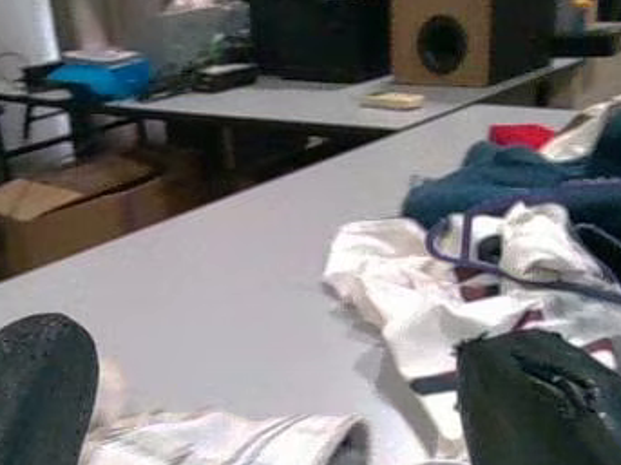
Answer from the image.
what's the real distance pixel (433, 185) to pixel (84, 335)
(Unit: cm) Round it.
Looks like 63cm.
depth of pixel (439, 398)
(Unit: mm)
Roughly 456mm from the viewpoint.
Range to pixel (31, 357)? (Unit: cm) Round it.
It's about 8cm away.
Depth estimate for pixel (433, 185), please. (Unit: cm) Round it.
Maybe 71cm.
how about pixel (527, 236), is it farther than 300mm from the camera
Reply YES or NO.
YES
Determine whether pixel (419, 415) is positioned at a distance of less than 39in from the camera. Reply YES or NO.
YES
